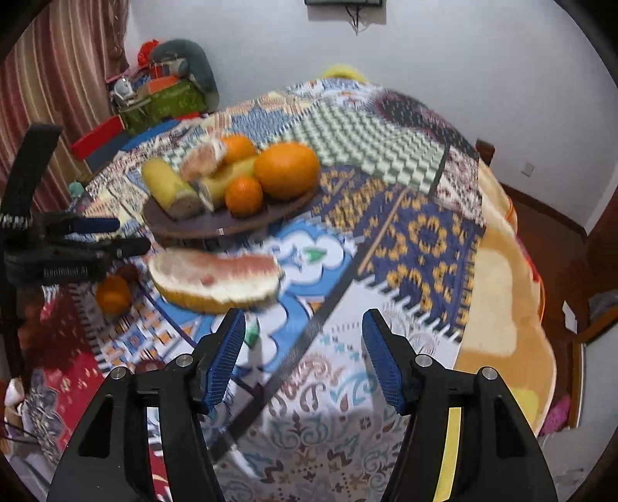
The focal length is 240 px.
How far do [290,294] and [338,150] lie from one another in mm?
241

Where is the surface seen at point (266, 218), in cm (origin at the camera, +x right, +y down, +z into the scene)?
(-2.9, -3.0, 19.1)

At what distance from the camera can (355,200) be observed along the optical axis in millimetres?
220

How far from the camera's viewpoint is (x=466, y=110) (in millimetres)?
896

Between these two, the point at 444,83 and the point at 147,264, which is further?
the point at 444,83

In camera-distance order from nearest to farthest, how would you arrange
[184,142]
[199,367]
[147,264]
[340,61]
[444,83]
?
[199,367], [147,264], [184,142], [444,83], [340,61]

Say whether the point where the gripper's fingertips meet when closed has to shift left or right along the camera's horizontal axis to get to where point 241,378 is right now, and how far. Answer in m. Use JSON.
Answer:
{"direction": "left", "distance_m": 0.037}

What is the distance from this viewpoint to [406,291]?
0.16m

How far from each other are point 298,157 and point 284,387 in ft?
0.59

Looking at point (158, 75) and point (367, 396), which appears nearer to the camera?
point (367, 396)

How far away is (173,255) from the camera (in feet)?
0.58

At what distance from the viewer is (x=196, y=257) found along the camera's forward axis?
173 mm

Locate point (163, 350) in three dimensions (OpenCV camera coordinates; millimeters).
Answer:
(-95, 65, 136)

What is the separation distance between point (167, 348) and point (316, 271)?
0.392 feet

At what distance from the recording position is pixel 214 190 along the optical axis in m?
0.21

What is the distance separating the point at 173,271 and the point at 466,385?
18.6 centimetres

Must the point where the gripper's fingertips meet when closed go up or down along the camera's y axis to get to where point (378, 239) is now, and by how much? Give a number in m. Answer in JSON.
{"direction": "up", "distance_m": 0.050}

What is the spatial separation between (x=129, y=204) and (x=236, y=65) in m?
1.47

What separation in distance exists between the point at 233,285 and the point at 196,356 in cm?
7.2

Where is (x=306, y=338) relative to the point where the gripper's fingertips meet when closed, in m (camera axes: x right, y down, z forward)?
(0.002, 0.013, 0.009)

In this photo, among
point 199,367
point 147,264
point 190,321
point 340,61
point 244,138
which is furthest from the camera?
point 340,61

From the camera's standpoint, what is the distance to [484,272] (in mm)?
174

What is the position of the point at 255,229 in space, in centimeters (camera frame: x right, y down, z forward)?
(-4.0, -2.3, 20.4)

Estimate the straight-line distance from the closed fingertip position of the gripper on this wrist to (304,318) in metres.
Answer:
0.02

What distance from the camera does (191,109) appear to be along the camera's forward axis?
1313 mm

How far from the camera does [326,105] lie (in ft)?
1.34

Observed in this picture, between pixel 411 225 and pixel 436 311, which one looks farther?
pixel 411 225
